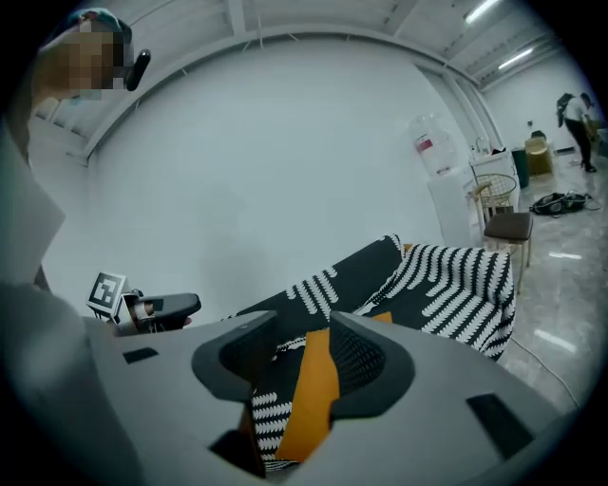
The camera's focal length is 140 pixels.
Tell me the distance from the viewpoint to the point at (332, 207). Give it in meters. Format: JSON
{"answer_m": 0.889}
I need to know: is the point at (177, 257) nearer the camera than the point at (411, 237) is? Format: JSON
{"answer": true}
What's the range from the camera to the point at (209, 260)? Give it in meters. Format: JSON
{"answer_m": 0.821}
